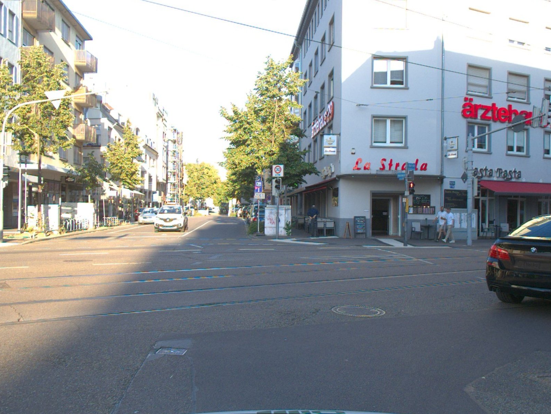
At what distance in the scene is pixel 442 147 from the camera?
30.6m

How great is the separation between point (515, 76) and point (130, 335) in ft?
108

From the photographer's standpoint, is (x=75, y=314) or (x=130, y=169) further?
(x=130, y=169)

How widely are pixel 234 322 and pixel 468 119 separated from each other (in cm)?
2764

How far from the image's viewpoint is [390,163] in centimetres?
3035

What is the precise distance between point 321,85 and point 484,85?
10681 mm

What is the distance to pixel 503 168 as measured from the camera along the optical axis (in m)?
32.9

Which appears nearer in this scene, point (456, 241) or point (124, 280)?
point (124, 280)

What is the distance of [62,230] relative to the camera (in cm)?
2981

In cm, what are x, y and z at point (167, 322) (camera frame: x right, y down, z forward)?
(-139, 141, 713)

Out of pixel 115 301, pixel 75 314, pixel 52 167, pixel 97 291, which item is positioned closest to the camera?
pixel 75 314

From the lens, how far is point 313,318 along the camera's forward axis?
757 centimetres

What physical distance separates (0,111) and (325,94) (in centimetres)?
1916

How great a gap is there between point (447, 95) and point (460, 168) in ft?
12.9

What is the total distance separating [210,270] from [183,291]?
352cm

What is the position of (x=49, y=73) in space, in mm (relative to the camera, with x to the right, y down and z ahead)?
(-11392, -6393, 27853)

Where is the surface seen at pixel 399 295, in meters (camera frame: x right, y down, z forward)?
(2.17, 1.47, 9.77)

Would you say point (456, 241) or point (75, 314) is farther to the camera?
point (456, 241)

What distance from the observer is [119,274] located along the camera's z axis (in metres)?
12.3

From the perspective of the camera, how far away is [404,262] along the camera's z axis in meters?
16.1

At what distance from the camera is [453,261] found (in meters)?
16.5

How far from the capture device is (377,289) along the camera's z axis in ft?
34.0

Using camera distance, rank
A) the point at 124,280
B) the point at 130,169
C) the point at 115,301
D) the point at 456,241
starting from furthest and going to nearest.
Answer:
the point at 130,169 > the point at 456,241 > the point at 124,280 > the point at 115,301
